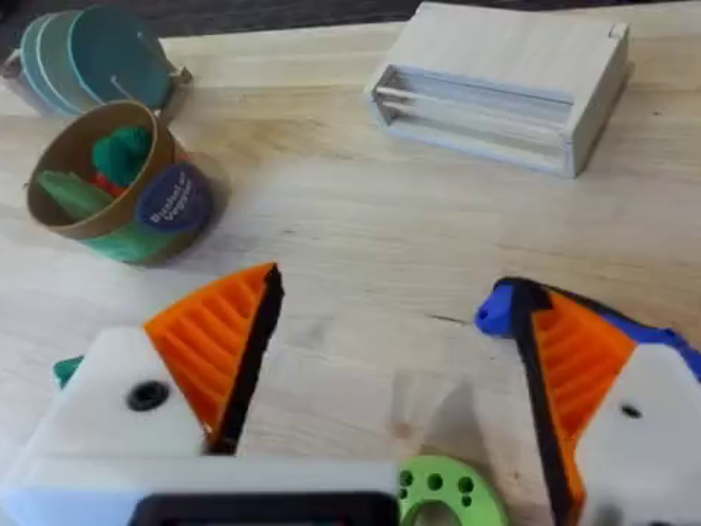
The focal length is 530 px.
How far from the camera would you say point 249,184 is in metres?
0.536

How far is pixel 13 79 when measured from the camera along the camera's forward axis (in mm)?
700

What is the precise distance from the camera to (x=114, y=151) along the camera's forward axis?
0.462 m

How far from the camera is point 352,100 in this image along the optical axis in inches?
21.03

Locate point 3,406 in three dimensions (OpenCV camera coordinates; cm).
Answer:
(-32.7, 13.6, 52.7)

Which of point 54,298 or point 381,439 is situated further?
point 54,298

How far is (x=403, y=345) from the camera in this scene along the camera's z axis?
0.396 m

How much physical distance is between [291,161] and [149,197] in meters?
0.137

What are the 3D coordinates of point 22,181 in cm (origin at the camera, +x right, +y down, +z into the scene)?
(-40.9, -10.2, 69.3)

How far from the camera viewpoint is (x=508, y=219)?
40.8 centimetres

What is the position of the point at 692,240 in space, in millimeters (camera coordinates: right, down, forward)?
(232, -15, 348)

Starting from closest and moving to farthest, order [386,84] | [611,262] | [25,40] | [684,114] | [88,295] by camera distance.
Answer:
[611,262], [684,114], [386,84], [88,295], [25,40]

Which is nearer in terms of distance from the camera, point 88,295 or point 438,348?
point 438,348

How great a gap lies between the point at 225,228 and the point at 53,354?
0.206 metres

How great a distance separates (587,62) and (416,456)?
30.6 cm

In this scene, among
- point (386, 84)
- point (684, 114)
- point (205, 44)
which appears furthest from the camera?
point (205, 44)

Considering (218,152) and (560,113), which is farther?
(218,152)

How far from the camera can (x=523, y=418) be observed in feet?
1.122

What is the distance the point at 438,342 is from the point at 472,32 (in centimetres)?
25.9

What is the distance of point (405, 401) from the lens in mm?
378

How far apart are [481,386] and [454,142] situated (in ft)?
0.681

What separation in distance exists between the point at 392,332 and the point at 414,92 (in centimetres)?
21.5

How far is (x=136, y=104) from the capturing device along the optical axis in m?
0.492
